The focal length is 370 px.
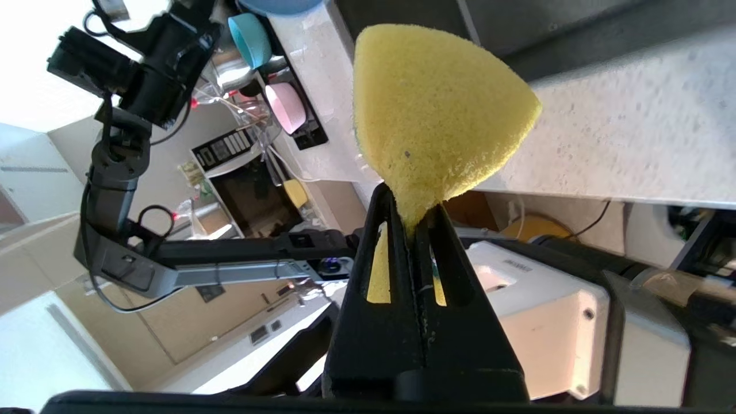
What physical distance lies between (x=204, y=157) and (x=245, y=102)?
309 millimetres

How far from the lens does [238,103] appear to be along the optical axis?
47.76 inches

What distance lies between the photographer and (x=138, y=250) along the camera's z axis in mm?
487

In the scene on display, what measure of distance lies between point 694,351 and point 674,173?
15.5cm

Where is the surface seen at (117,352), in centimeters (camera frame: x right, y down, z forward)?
(-202.2, 116.2, 291.4)

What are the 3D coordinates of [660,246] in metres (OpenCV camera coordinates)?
(0.803, 0.109, 1.006)

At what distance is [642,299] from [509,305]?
0.402ft

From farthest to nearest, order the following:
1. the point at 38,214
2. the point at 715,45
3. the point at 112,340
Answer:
the point at 112,340
the point at 38,214
the point at 715,45

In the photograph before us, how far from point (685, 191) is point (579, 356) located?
222 millimetres

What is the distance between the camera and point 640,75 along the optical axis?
0.236 metres

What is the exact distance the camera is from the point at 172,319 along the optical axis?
3063 millimetres

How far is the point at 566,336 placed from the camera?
384mm

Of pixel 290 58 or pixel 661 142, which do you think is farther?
pixel 290 58

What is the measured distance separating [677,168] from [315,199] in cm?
120.4

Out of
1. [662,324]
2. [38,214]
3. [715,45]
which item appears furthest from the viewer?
[38,214]

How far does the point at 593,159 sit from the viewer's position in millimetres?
292

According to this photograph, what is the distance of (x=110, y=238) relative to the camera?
46.9cm

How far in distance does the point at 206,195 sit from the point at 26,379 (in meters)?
1.957

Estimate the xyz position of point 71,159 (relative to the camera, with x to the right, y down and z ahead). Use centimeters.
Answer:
(-120.5, -19.2, 147.0)

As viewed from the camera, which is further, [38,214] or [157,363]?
[157,363]

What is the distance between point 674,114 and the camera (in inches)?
9.03

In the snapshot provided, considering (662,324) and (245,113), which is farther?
(245,113)

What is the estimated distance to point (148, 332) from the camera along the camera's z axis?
2.992 metres
